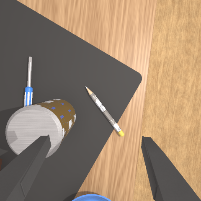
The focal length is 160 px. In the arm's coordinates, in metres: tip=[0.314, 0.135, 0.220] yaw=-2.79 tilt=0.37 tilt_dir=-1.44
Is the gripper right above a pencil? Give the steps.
Pencil: at (105, 112)
Where the gripper would land: (97, 107)
Offset right in the image ~ 0.016 m
Offset up in the image ~ -0.010 m
Image right, in the arm's axes = (cos(yaw), sin(yaw)) = (cos(-2.79), sin(-2.79)) = (-0.939, -0.344)
Image up, in the arm's axes = (-sin(yaw), cos(yaw)) = (0.344, -0.939)
Move = offset right * image right + offset up * image up = 0.016 * (-0.939, -0.344) + (-0.010) * (0.344, -0.939) = (-0.018, 0.004) m
Goal = tip + move = (0.314, 0.135) + (-0.018, 0.004) = (0.296, 0.139) m
Distance to move = sqrt((-0.018)**2 + 0.004**2) = 0.018 m
Lined up (within 0.02 m)? 0.018 < 0.02, so yes
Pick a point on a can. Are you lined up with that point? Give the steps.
Can: at (40, 125)
Where the gripper would land: (97, 107)
Offset right in the image ~ -0.064 m
Offset up in the image ~ -0.006 m
Image right, in the arm's axes = (cos(yaw), sin(yaw)) = (cos(-2.79), sin(-2.79)) = (-0.939, -0.344)
Image up, in the arm's axes = (-sin(yaw), cos(yaw)) = (0.344, -0.939)
Move = offset right * image right + offset up * image up = -0.064 * (-0.939, -0.344) + (-0.006) * (0.344, -0.939) = (0.058, 0.028) m
Goal = tip + move = (0.314, 0.135) + (0.058, 0.028) = (0.372, 0.163) m
Distance to move = sqrt(0.058**2 + 0.028**2) = 0.064 m
Lined up (within 0.02 m)? 0.064 >= 0.02, so no
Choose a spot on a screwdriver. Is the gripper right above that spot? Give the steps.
Screwdriver: at (28, 88)
Where the gripper would land: (97, 107)
Offset right in the image ~ -0.122 m
Offset up in the image ~ 0.035 m
Image right, in the arm's axes = (cos(yaw), sin(yaw)) = (cos(-2.79), sin(-2.79)) = (-0.939, -0.344)
Image up, in the arm's axes = (-sin(yaw), cos(yaw)) = (0.344, -0.939)
Move = offset right * image right + offset up * image up = -0.122 * (-0.939, -0.344) + 0.035 * (0.344, -0.939) = (0.127, 0.009) m
Goal = tip + move = (0.314, 0.135) + (0.127, 0.009) = (0.441, 0.144) m
Distance to move = sqrt(0.127**2 + 0.009**2) = 0.127 m
Lined up (within 0.02 m)? 0.127 >= 0.02, so no
